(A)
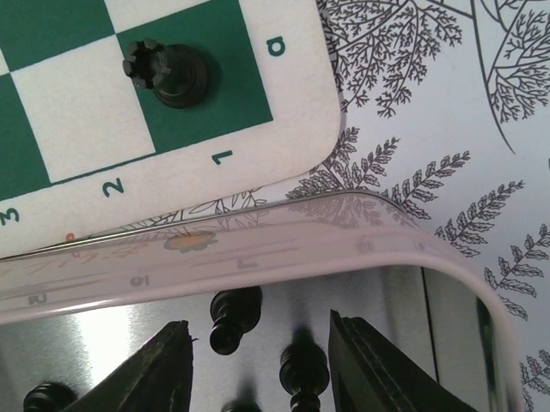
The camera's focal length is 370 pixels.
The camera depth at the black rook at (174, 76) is 8.9 cm.
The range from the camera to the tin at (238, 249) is 7.6 cm.
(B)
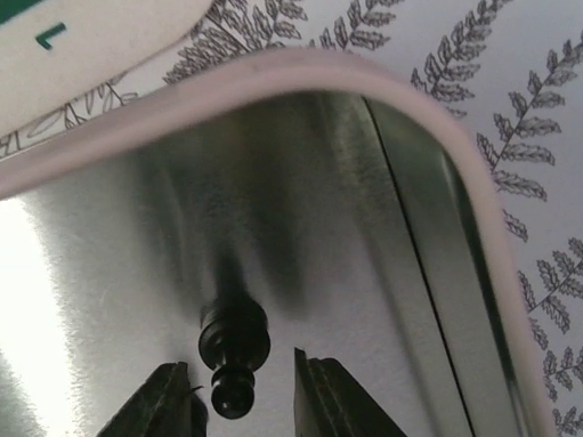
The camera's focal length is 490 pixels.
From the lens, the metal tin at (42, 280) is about 10.5 cm away.
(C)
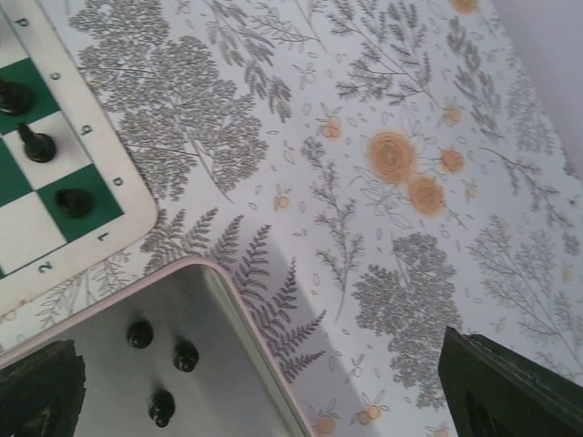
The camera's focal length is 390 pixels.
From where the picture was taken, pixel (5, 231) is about 21.3 cm away.
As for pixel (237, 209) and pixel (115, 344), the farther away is pixel (237, 209).
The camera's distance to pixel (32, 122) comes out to 22.3 cm.
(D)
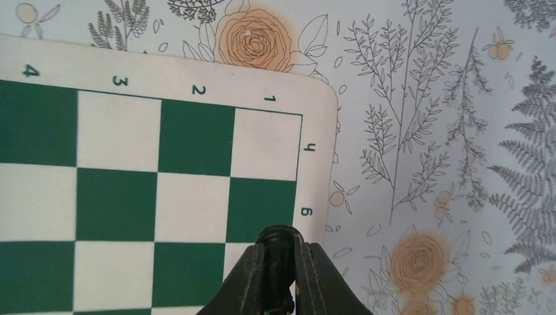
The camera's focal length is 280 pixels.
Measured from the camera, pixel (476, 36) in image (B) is 9.9 cm away.
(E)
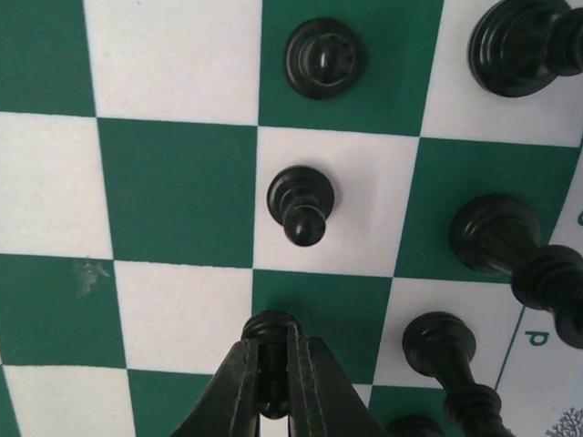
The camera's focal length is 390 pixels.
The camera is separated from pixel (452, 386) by 9.4 cm.
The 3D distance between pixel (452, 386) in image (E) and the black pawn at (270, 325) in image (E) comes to 4.6 cm.
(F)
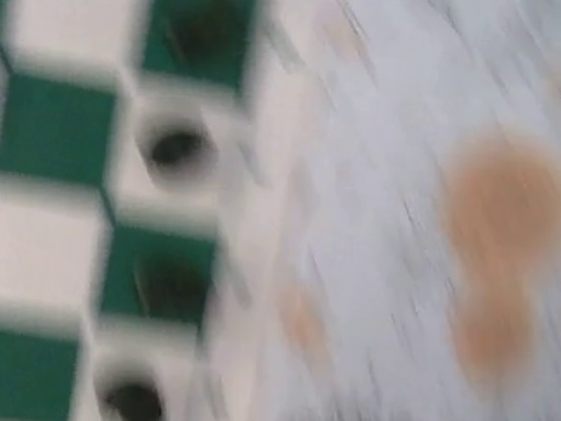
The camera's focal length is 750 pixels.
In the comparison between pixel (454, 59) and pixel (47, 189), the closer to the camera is pixel (47, 189).
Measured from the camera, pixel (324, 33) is 24.4 cm away.
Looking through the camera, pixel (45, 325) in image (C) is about 21.7 cm away.
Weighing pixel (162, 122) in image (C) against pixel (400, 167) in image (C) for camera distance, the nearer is pixel (162, 122) in image (C).
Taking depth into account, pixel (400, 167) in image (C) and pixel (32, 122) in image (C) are 25.2 cm apart.
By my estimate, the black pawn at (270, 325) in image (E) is 9.9 cm from the camera.
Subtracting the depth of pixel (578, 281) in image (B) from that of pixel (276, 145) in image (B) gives -2.1 cm.
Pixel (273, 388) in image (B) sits 11.9 cm from the camera.
